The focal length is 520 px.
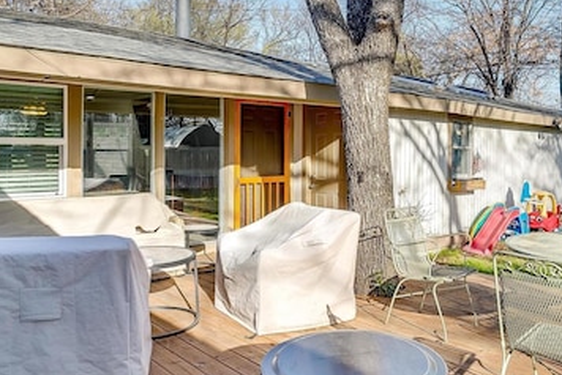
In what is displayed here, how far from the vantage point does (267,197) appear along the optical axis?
22.5 ft

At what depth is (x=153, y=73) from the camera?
4571 mm

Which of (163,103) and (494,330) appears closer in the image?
(494,330)

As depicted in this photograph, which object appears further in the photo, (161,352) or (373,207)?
(373,207)

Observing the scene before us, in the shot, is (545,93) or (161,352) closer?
(161,352)

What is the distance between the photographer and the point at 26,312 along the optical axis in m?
2.73

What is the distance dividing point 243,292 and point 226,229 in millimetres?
2431

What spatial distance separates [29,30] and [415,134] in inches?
194

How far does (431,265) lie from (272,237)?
1.38 m

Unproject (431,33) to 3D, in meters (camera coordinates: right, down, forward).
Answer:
(4.97, -5.06, 16.53)

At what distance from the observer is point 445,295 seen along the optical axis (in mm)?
5129

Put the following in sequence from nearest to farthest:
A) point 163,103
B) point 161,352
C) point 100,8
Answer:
point 161,352, point 163,103, point 100,8

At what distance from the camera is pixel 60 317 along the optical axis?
9.07 feet

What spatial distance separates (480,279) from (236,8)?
1516cm

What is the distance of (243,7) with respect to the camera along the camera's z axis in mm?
18617

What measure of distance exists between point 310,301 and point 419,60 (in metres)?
14.8

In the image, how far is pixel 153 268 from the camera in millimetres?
3971

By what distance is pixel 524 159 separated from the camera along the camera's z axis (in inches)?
383

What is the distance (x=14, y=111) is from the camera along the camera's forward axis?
524 centimetres

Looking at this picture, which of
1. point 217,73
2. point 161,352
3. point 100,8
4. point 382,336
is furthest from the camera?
point 100,8

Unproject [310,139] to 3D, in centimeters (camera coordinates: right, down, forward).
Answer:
(41, -66, 701)

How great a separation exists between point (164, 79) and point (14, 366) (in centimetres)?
266

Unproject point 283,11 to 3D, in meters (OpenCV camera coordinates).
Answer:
(0.12, -6.68, 19.39)
